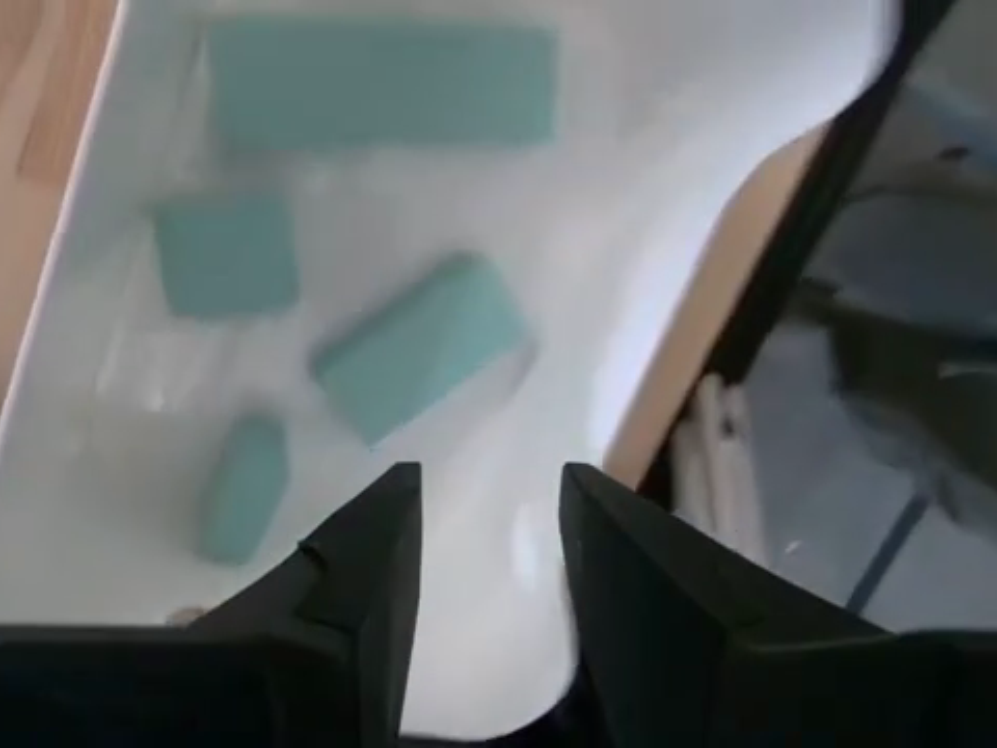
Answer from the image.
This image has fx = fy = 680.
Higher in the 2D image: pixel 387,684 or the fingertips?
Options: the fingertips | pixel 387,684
the fingertips

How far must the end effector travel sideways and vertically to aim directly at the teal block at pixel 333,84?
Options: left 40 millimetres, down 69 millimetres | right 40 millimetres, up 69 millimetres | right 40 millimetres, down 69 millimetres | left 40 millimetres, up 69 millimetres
left 40 millimetres, up 69 millimetres

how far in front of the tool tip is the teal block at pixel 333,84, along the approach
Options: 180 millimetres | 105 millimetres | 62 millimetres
105 millimetres

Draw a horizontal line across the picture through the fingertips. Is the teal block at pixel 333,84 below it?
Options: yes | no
no

